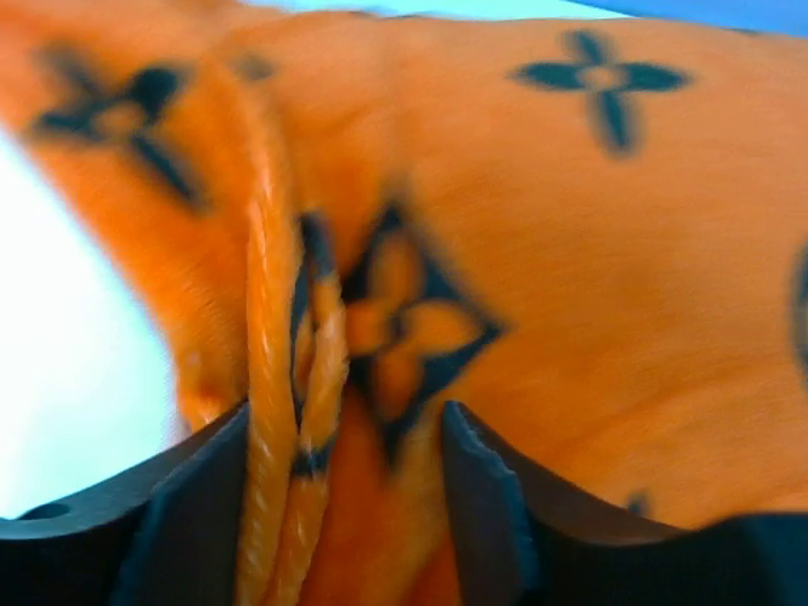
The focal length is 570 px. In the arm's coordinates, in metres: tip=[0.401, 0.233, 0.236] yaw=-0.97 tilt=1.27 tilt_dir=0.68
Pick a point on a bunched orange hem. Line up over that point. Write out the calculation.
Bunched orange hem: at (275, 358)
Spot straight below the gripper: (370, 428)
Offset right in the image ≈ -0.018 m
Offset up in the image ≈ 0.011 m
Image right, in the arm's axes = (cos(yaw), sin(yaw)) = (cos(-0.97), sin(-0.97)) = (0.565, -0.825)
Image up, in the arm's axes = (-sin(yaw), cos(yaw)) = (0.825, 0.565)
Move = offset right × image right + offset up × image up = -0.018 × (0.565, -0.825) + 0.011 × (0.825, 0.565) = (-0.001, 0.021) m
New position = tip + move = (0.401, 0.233) + (-0.001, 0.021) = (0.400, 0.254) m
Length of the move = √((-0.001)² + 0.021²) = 0.021 m
Lined up before the move (within 0.02 m)? 0.021 ≥ 0.02, so no
